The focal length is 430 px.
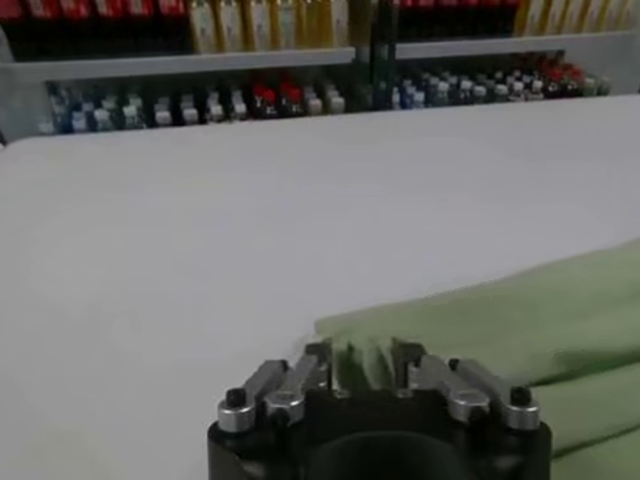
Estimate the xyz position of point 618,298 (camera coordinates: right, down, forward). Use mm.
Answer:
(202, 39, 280)

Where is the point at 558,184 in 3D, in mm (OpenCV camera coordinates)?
(242, -56, 426)

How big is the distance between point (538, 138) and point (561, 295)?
30.3 centimetres

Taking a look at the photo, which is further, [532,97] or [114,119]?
[532,97]

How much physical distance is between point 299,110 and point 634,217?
1.017m

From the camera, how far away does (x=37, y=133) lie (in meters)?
1.183

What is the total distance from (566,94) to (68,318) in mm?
1634

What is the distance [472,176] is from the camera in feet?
1.439

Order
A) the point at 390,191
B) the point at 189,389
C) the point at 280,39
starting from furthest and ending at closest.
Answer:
the point at 280,39 > the point at 390,191 > the point at 189,389

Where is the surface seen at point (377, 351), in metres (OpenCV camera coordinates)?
(0.034, 0.065, 0.250)

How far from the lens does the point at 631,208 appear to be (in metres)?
0.392

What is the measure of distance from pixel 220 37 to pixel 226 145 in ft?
2.553

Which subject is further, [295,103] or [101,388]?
[295,103]

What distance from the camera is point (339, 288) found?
1.008ft

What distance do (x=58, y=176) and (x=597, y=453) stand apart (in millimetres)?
502

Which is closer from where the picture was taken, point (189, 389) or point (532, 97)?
point (189, 389)

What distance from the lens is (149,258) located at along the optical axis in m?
0.336

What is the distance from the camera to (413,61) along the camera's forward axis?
4.894 feet

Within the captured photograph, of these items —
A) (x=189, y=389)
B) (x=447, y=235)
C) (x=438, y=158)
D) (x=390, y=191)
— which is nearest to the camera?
(x=189, y=389)

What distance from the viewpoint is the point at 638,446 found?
231 mm

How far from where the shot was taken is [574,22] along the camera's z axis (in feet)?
4.358

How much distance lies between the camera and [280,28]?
3.777 feet

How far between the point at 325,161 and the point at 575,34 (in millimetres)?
1318
